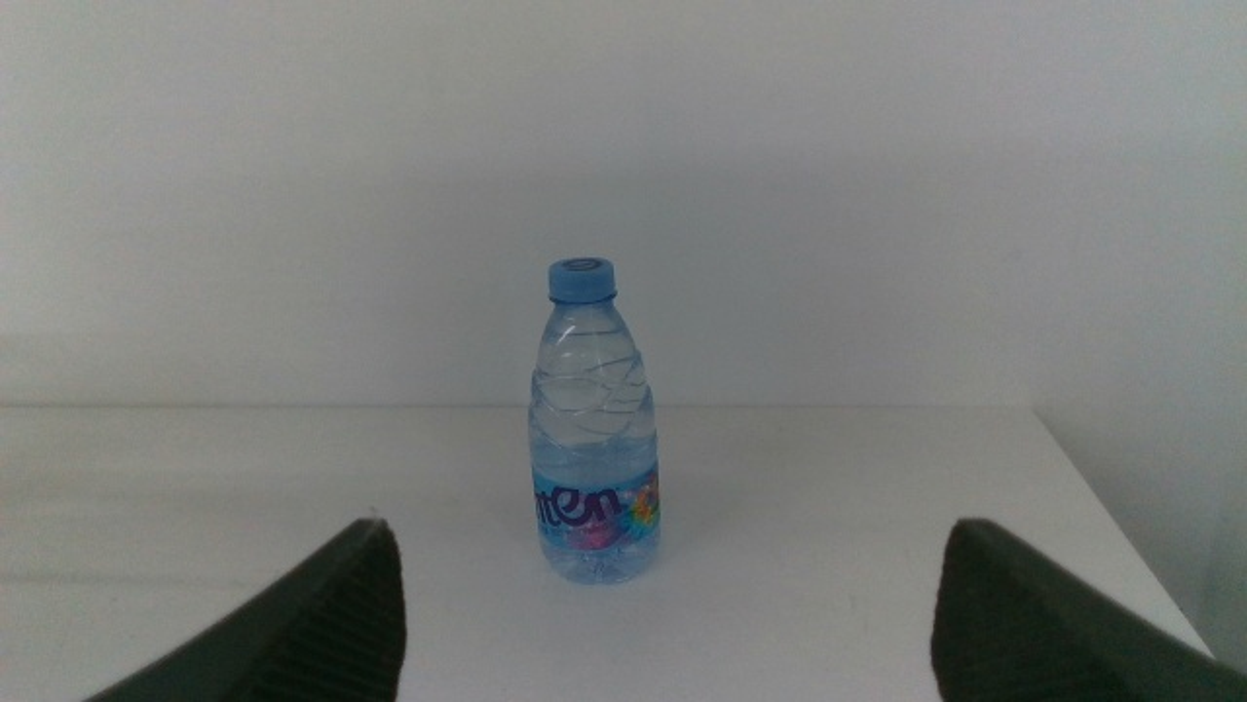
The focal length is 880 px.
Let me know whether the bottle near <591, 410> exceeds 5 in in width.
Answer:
no
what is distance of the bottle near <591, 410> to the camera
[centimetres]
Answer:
approx. 42.4 cm
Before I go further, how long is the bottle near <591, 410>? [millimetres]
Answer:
approx. 165 mm
